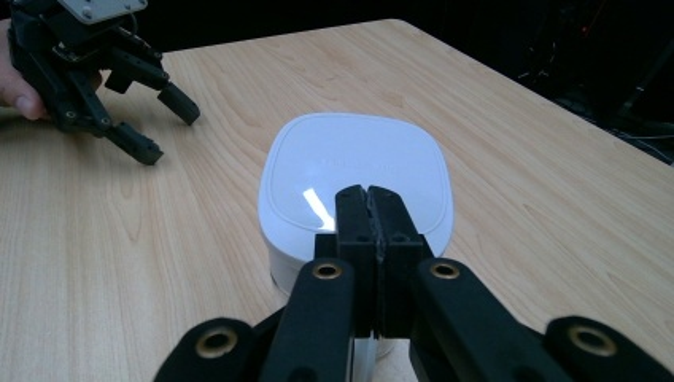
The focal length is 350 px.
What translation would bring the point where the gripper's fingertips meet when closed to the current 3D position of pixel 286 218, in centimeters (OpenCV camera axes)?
(-2.7, 0.4, 1.4)

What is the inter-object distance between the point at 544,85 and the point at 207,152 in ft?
6.571

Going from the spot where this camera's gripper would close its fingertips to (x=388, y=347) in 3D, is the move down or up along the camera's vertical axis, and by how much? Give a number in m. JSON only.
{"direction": "down", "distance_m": 0.087}

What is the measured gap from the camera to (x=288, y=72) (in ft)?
1.464

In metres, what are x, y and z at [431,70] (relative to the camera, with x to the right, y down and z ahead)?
(0.132, -0.165, 0.477)

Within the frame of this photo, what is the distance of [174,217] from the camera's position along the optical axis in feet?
0.873

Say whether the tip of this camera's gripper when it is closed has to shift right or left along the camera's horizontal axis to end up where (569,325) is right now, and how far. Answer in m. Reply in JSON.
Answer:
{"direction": "right", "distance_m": 0.029}

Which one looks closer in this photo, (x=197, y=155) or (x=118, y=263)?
(x=118, y=263)

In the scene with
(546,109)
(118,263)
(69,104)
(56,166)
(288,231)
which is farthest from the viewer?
(546,109)

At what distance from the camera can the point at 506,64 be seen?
1.812 meters

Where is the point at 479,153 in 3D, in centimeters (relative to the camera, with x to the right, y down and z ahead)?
(14.4, -3.7, 34.8)

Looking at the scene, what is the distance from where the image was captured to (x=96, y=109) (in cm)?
26.8

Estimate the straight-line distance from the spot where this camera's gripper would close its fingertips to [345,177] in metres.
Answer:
0.033

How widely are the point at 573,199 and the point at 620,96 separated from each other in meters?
1.895

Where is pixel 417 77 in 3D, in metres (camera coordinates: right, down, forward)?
(0.107, -0.151, 0.459)

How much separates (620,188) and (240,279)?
1.141ft

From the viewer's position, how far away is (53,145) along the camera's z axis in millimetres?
318

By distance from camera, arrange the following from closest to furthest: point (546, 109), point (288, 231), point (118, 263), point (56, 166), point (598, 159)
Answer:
point (288, 231), point (118, 263), point (56, 166), point (598, 159), point (546, 109)

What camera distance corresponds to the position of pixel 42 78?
26.1 cm

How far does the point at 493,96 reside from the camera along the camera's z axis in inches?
17.14

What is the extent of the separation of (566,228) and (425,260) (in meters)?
0.270

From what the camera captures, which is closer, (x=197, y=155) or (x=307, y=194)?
(x=307, y=194)

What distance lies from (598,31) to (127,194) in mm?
2208

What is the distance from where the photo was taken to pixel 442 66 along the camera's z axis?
1.607 feet

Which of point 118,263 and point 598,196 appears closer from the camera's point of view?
point 118,263

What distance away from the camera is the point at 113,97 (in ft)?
1.253

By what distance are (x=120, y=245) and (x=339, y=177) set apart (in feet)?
0.630
